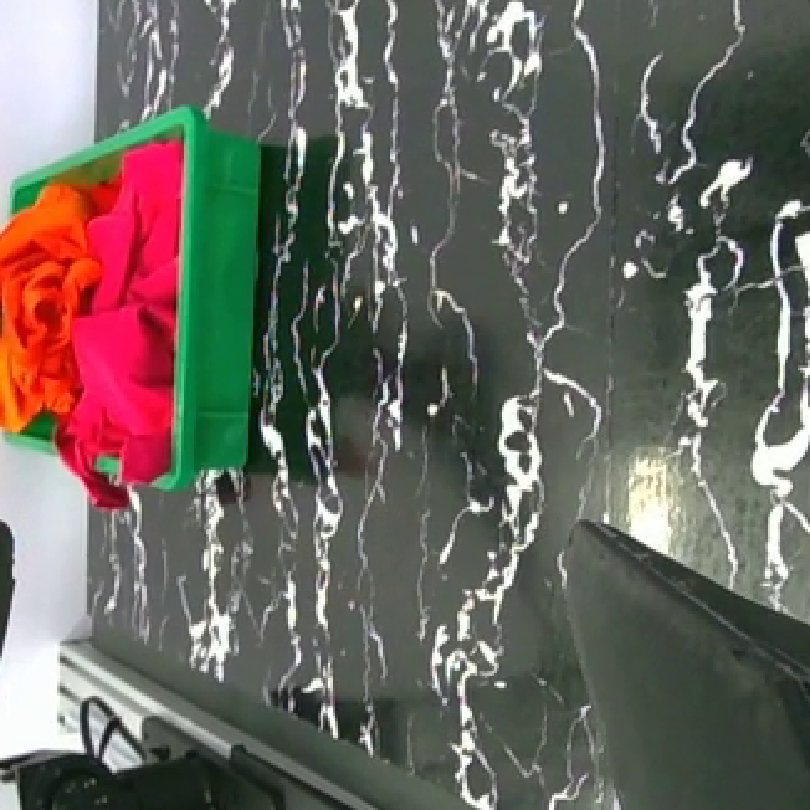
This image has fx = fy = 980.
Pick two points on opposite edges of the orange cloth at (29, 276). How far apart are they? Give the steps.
Real span ≈ 21.3 cm
Edge pixels: (1, 427), (47, 185)
Apparent span = √((47 - 1)² + (427 - 185)²) = 246 px
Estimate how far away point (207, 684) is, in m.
0.715
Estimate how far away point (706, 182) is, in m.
0.379
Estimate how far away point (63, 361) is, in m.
0.768
